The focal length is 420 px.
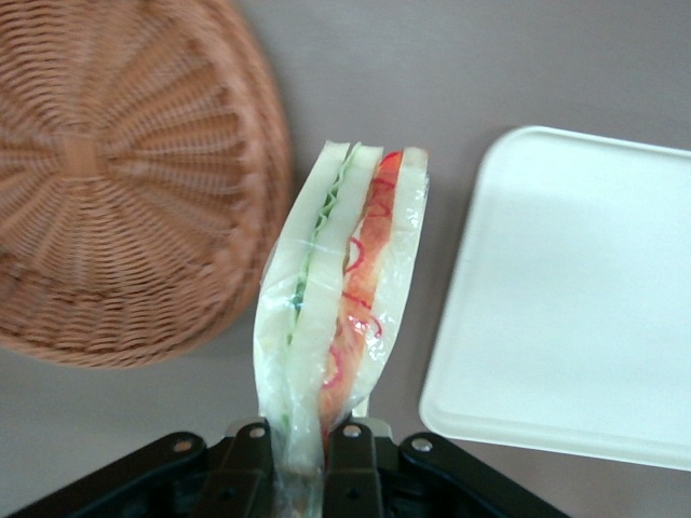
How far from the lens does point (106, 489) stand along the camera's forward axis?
9.2cm

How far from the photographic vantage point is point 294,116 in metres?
0.288

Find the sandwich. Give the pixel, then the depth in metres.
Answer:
[340, 291], 0.129 metres

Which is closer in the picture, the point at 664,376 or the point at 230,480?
the point at 230,480

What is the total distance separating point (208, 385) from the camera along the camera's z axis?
371 millimetres

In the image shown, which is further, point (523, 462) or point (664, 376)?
point (523, 462)

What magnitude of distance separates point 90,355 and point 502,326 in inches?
12.41

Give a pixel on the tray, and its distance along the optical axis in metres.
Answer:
[573, 291], 0.328 metres

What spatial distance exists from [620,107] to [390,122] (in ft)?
0.510

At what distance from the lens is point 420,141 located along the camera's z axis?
293 mm

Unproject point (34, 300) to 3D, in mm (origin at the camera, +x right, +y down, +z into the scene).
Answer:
(-238, 27, 315)

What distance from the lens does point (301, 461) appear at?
0.118 meters

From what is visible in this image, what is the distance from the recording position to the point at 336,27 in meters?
0.269

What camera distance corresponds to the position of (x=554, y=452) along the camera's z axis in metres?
0.386

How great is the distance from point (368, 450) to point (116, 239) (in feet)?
0.909

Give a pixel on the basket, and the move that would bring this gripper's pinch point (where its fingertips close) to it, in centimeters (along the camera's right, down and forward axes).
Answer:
[119,183], offset (-15.0, -10.9, 13.1)

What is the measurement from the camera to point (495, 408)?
36.9 centimetres

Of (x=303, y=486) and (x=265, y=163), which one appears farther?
(x=265, y=163)

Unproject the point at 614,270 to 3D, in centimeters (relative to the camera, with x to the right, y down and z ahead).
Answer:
(20.6, 0.4, 32.1)
